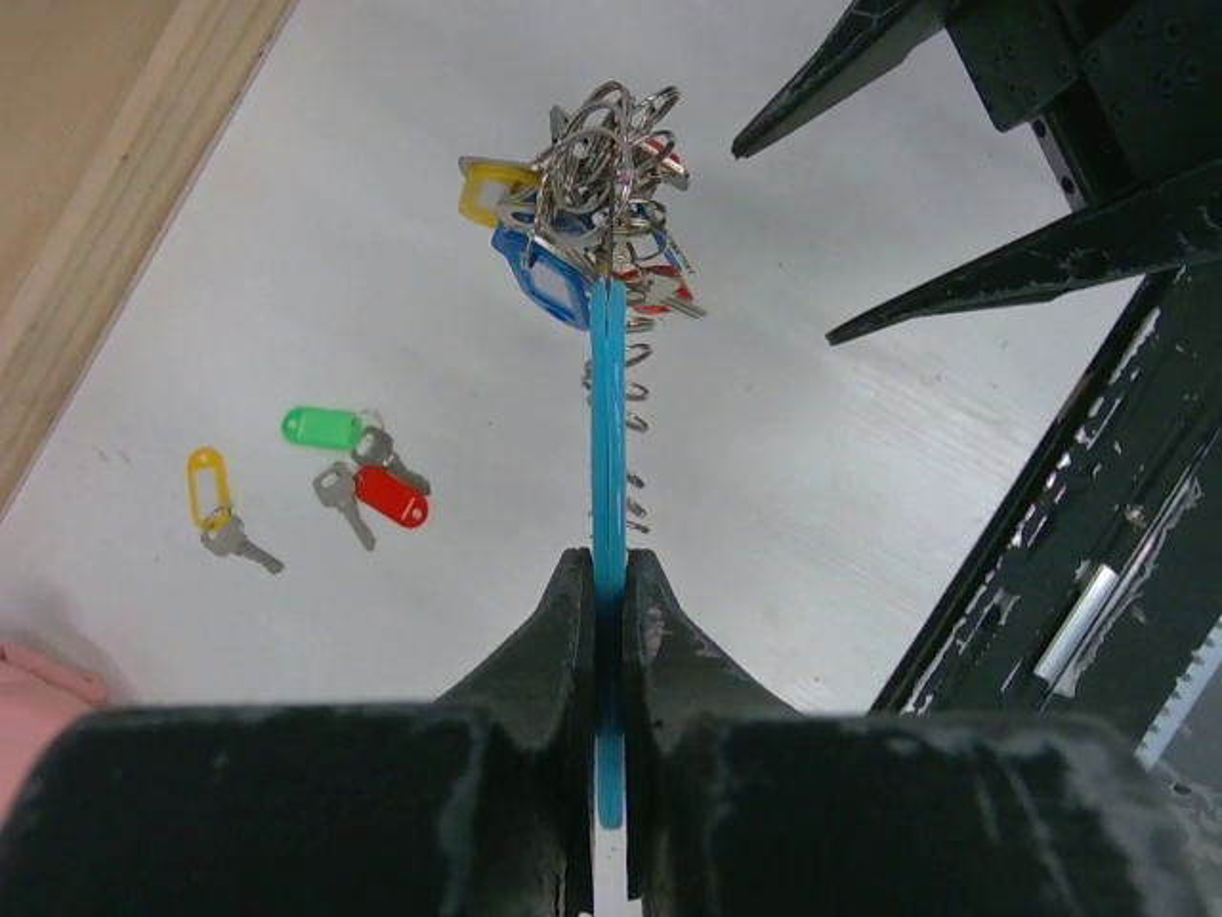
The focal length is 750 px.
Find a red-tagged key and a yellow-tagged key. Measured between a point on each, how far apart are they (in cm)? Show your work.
Red-tagged key: pixel (379, 488), depth ≈ 42.5 cm
Yellow-tagged key: pixel (205, 467), depth ≈ 43.5 cm
Difference in the image plane ≈ 10.7 cm
Depth difference = 43.5 - 42.5 = 1.0 cm
Straight-line distance = sqrt(difference in the image plane^2 + depth difference^2) = sqrt(10.7^2 + 1.0^2) = 10.7 cm
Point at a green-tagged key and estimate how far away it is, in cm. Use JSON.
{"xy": [325, 428], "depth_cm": 42.5}
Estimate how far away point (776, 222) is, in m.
0.413
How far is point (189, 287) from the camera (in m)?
0.436
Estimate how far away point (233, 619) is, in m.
0.435
